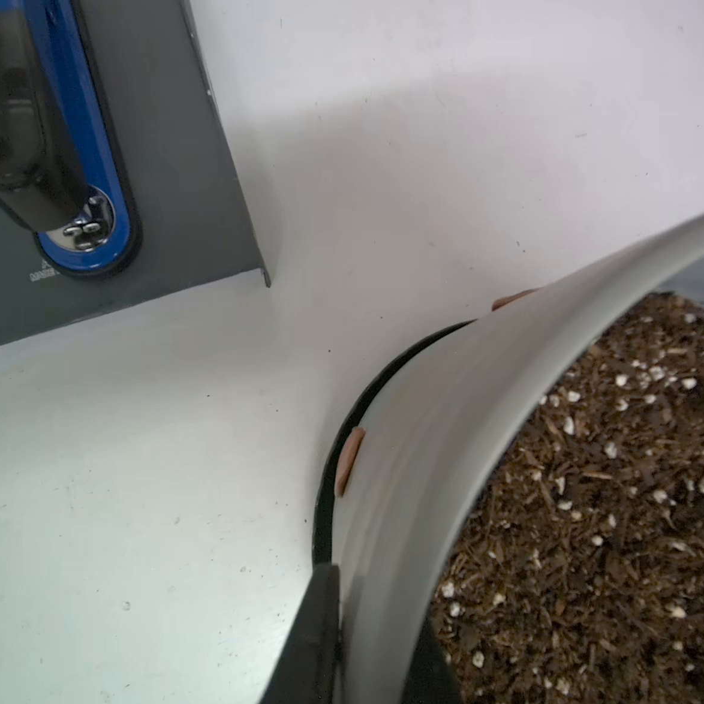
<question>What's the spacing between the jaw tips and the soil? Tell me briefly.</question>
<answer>Roughly 100 millimeters.</answer>
